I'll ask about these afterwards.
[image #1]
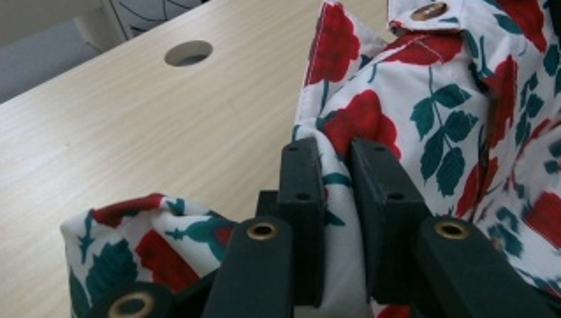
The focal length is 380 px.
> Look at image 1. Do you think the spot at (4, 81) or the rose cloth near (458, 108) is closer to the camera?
the rose cloth near (458, 108)
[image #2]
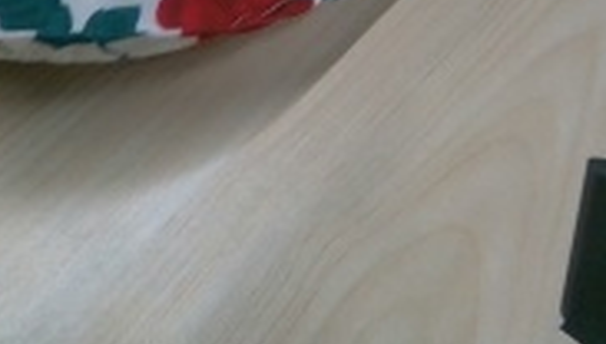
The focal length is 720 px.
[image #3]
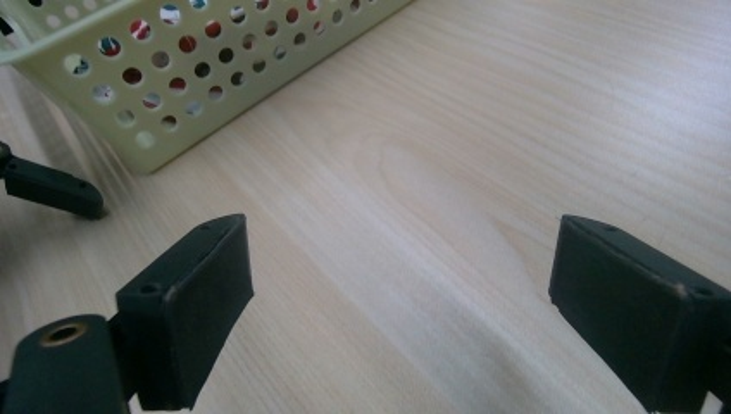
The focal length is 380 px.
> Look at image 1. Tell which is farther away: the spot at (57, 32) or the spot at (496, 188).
the spot at (57, 32)
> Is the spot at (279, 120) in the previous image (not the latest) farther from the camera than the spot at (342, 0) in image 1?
no
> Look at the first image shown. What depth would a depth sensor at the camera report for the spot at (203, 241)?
~4 inches
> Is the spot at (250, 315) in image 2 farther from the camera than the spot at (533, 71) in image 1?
no
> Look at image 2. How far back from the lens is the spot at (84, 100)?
~6 inches
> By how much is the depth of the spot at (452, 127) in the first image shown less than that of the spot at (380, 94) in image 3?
3 inches
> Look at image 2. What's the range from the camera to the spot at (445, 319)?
~6 inches
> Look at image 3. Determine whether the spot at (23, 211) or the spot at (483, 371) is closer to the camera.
the spot at (483, 371)
